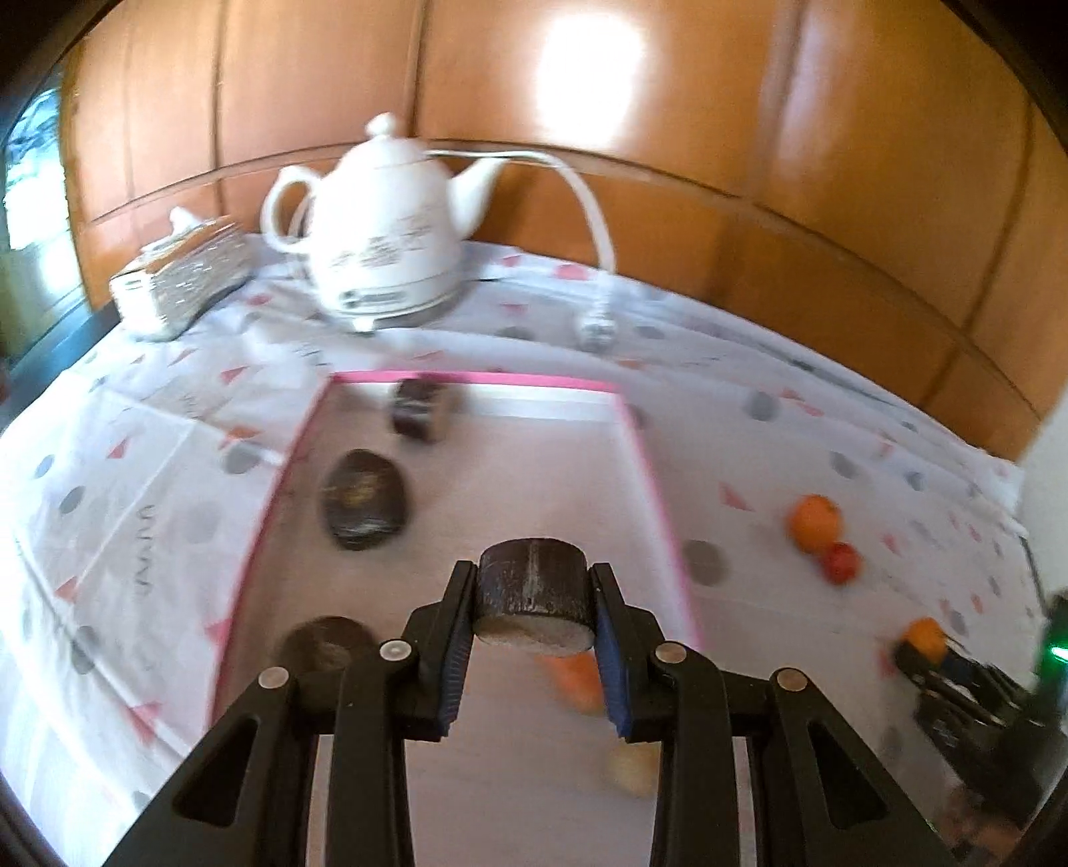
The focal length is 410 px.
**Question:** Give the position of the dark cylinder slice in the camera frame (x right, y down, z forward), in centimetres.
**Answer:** (0.1, 3.1, 9.7)

